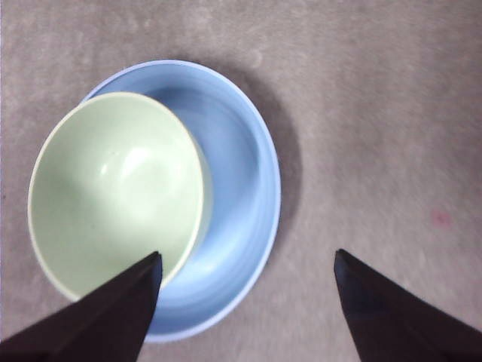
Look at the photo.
- gap fingertips the bowl at x=117, y=192: 19.8 centimeters
- distance from fingertips to the plate at x=241, y=189: 12.8 centimeters
